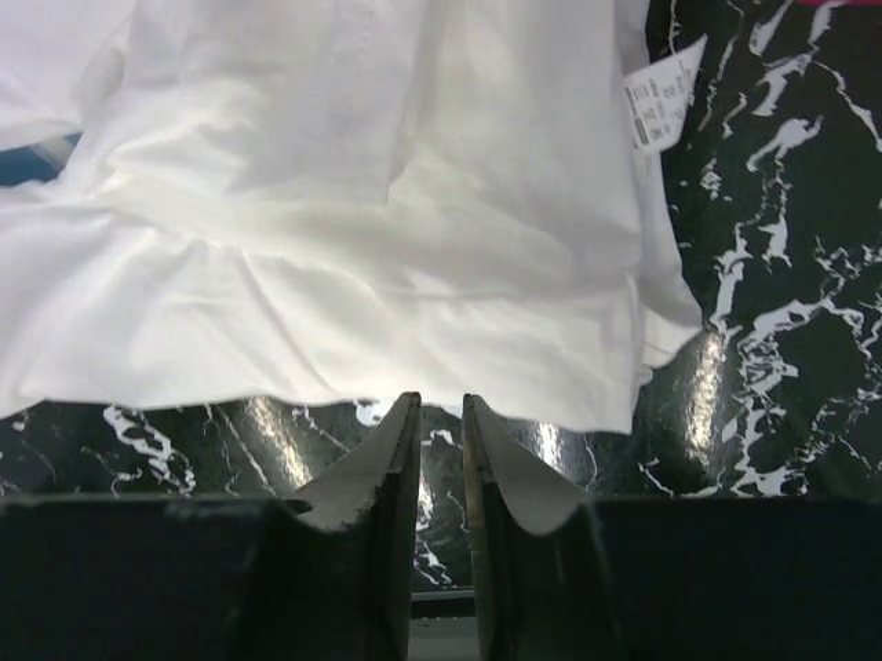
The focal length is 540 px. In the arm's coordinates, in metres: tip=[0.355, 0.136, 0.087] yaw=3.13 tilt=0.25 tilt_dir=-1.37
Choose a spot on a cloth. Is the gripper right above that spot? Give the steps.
Cloth: pixel (245, 251)
Going straight down, the gripper lands at: (448, 317)
Offset right in the image ≈ -0.065 m
Offset up in the image ≈ 0.025 m
Image right, in the arm's axes = (cos(yaw), sin(yaw)) = (cos(3.13), sin(3.13)) = (-1.000, 0.012)
Image up, in the arm's axes = (-sin(yaw), cos(yaw)) = (-0.012, -1.000)
Move = offset right × image right + offset up × image up = -0.065 × (-1.000, 0.012) + 0.025 × (-0.012, -1.000) = (0.065, -0.026) m
Goal = tip + move = (0.355, 0.136) + (0.065, -0.026) = (0.420, 0.110) m
Distance to move = √(0.065² + (-0.026)²) = 0.070 m
Lined up (within 0.02 m)? 0.070 ≥ 0.02, so no
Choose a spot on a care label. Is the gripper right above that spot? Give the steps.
Care label: pixel (659, 88)
Going straight down, the gripper lands at: (448, 317)
Offset right in the image ≈ 0.058 m
Offset up in the image ≈ 0.072 m
Image right, in the arm's axes = (cos(yaw), sin(yaw)) = (cos(3.13), sin(3.13)) = (-1.000, 0.012)
Image up, in the arm's axes = (-sin(yaw), cos(yaw)) = (-0.012, -1.000)
Move = offset right × image right + offset up × image up = 0.058 × (-1.000, 0.012) + 0.072 × (-0.012, -1.000) = (-0.059, -0.071) m
Goal = tip + move = (0.355, 0.136) + (-0.059, -0.071) = (0.296, 0.065) m
Distance to move = √((-0.059)² + (-0.071)²) = 0.092 m
Lined up (within 0.02 m)? 0.092 ≥ 0.02, so no
